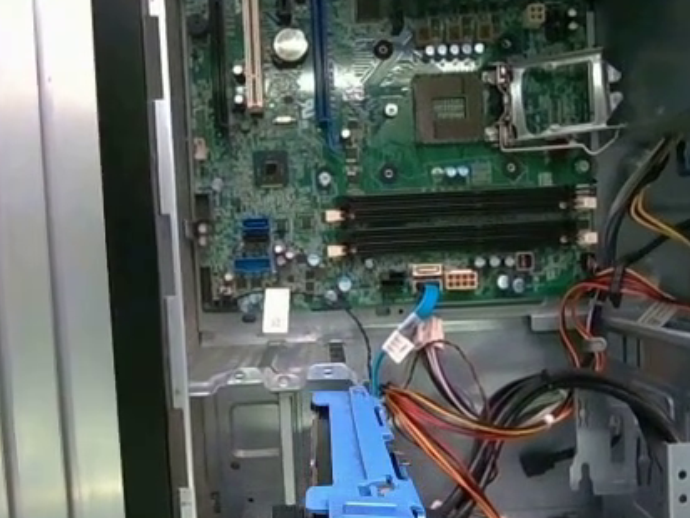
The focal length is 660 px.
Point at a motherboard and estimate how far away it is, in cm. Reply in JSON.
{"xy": [391, 92], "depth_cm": 40.3}
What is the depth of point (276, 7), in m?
0.40
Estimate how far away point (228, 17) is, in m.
0.40
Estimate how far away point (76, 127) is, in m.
0.42
